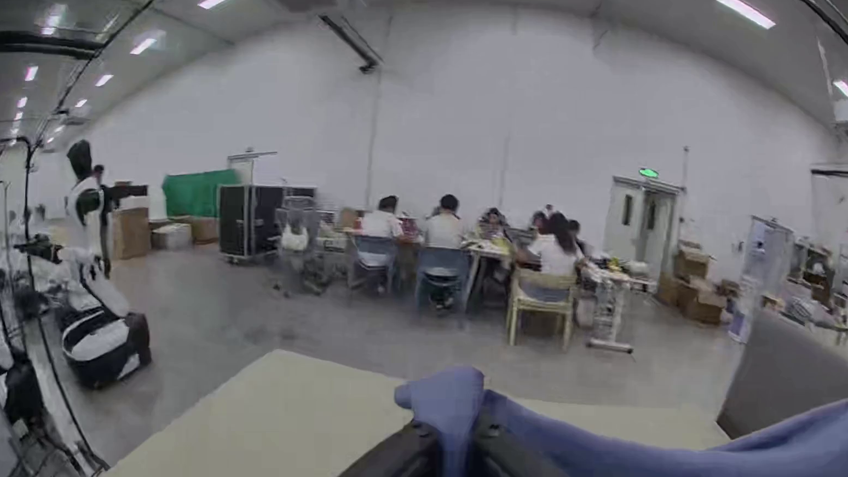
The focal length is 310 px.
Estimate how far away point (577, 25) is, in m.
4.460
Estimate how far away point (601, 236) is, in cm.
537.2
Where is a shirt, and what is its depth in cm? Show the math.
Location: (558, 262)
Endpoints: (529, 246), (574, 265)
Apparent size = √((574 − 529)² + (265 − 246)²) = 49 px
Actual size ≈ 44.2 cm
Depth = focal length × actual size ÷ apparent size = 310 × 44.2 ÷ 49 = 279.6 cm
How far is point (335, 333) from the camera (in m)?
2.562
